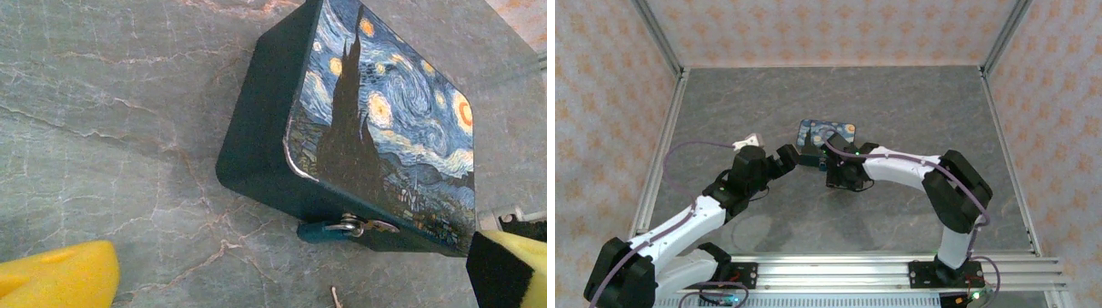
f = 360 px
**Report the distance the small teal padlock located at (329, 229) lies ahead of the fingertips along the gripper's heading. (in cm)**
about 10.6 cm

**State whether the small teal padlock located at (329, 229) appears left or right of the gripper.**
right

